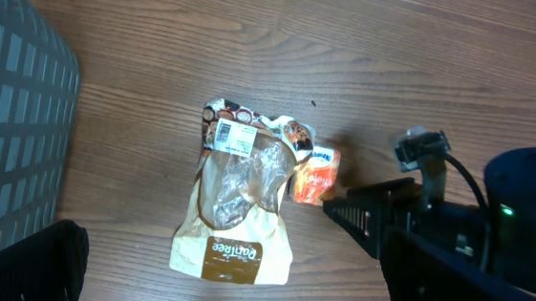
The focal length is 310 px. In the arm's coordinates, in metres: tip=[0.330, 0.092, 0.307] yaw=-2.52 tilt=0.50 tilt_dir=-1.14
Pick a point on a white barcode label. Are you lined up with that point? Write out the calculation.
White barcode label: pixel (235, 134)
Going straight down, the gripper lands at: (206, 165)
Offset right in the picture: about 0.035 m
Offset up in the picture: about 0.038 m
Picture right, in the arm's axes = (cos(yaw), sin(yaw)) = (cos(-2.52), sin(-2.52)) = (-0.813, -0.582)
Picture up, in the arm's axes = (-sin(yaw), cos(yaw)) = (0.582, -0.813)
Move = offset right * picture right + offset up * picture up = 0.035 * (-0.813, -0.582) + 0.038 * (0.582, -0.813) = (-0.006, -0.051) m
New position = tip + move = (0.330, 0.092) + (-0.006, -0.051) = (0.324, 0.041) m
Length of the move = sqrt((-0.006)^2 + (-0.051)^2) = 0.051 m
Lined up (within 0.02 m)? 0.051 >= 0.02, so no
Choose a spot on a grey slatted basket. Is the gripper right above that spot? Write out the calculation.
Grey slatted basket: pixel (2, 68)
Going straight down, the gripper lands at: (206, 165)
Offset right in the picture: about -0.142 m
Offset up in the picture: about 0.077 m
Picture right, in the arm's axes = (cos(yaw), sin(yaw)) = (cos(-2.52), sin(-2.52)) = (-0.813, -0.582)
Picture up, in the arm's axes = (-sin(yaw), cos(yaw)) = (0.582, -0.813)
Move = offset right * picture right + offset up * picture up = -0.142 * (-0.813, -0.582) + 0.077 * (0.582, -0.813) = (0.160, 0.020) m
New position = tip + move = (0.330, 0.092) + (0.160, 0.020) = (0.490, 0.112) m
Length of the move = sqrt(0.160^2 + 0.020^2) = 0.161 m
Lined up (within 0.02 m)? 0.161 >= 0.02, so no
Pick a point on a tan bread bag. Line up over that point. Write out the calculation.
Tan bread bag: pixel (231, 245)
Going straight down, the gripper lands at: (206, 165)
Offset right in the picture: about 0.031 m
Offset up in the picture: about -0.096 m
Picture right, in the arm's axes = (cos(yaw), sin(yaw)) = (cos(-2.52), sin(-2.52)) = (-0.813, -0.582)
Picture up, in the arm's axes = (-sin(yaw), cos(yaw)) = (0.582, -0.813)
Move = offset right * picture right + offset up * picture up = 0.031 * (-0.813, -0.582) + (-0.096) * (0.582, -0.813) = (-0.081, 0.060) m
New position = tip + move = (0.330, 0.092) + (-0.081, 0.060) = (0.249, 0.152) m
Length of the move = sqrt((-0.081)^2 + 0.060^2) = 0.101 m
Lined up before the move (within 0.02 m)? 0.101 >= 0.02, so no
